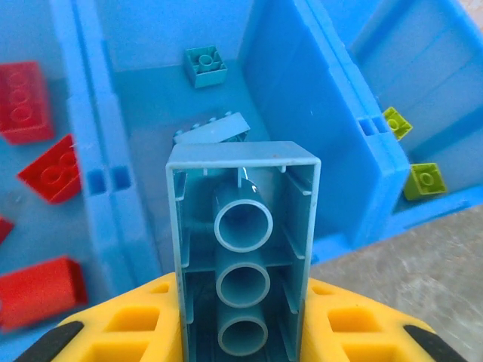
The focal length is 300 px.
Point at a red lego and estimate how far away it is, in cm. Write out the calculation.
Location: (26, 116)
Edge pixels: (16, 64), (28, 143)
Size in pixels = sqrt((28 - 16)^2 + (143 - 64)^2) = 80 px
True size: about 6.6 cm
Distance = focal length * true size / size in pixels = 300 * 6.6 / 80 = 24.8 cm
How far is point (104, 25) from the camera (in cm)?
23.3
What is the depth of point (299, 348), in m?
0.080
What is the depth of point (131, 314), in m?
0.071
